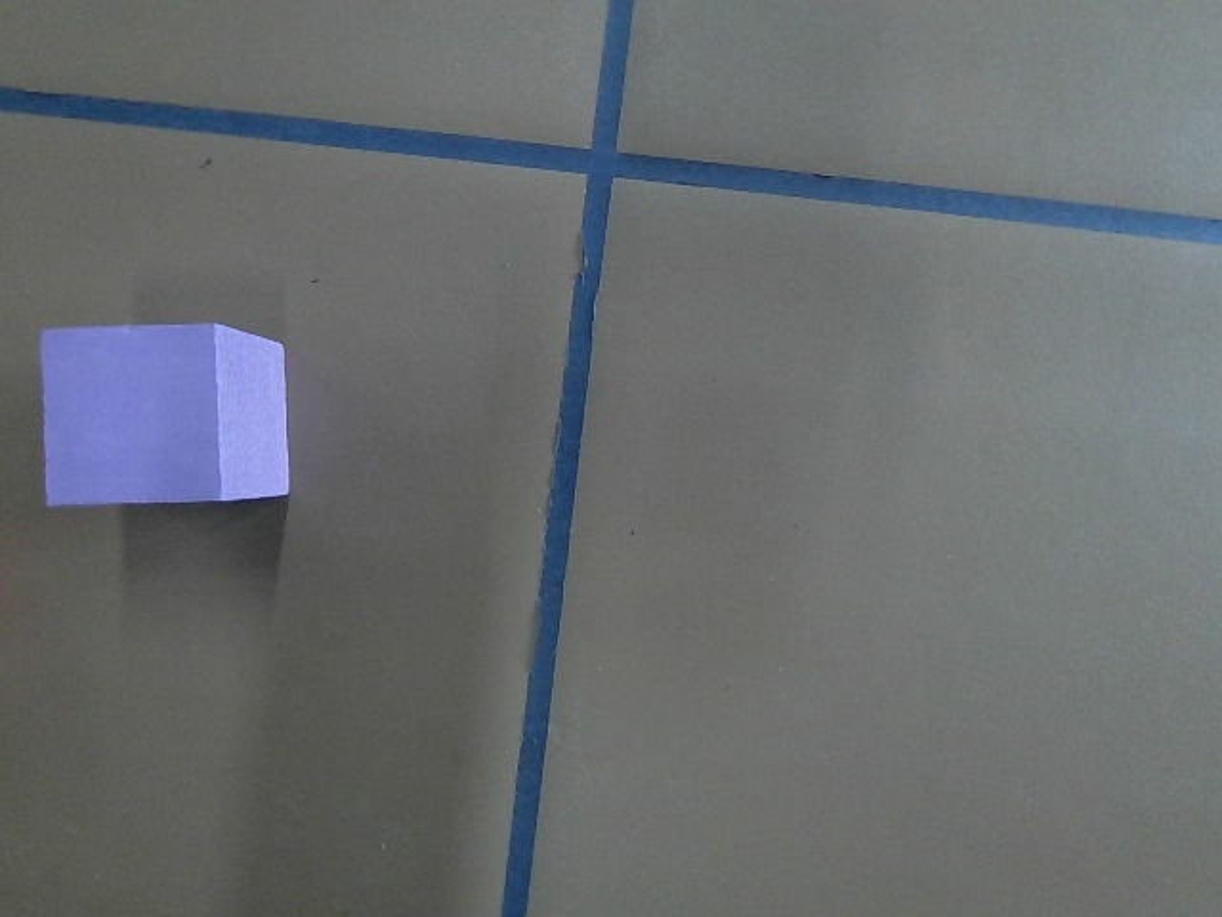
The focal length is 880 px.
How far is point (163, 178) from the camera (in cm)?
35.3
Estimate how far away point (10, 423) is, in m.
0.35
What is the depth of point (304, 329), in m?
0.35
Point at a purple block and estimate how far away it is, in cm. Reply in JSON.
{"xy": [161, 411], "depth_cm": 29.3}
